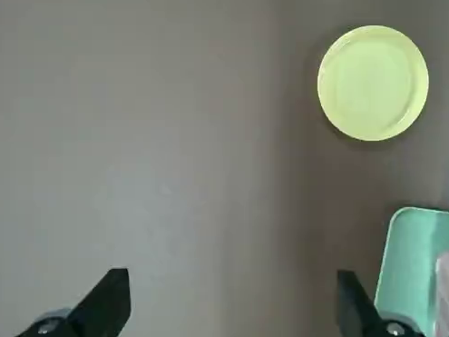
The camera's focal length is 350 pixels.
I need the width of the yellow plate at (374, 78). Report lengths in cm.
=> 18.6 cm.
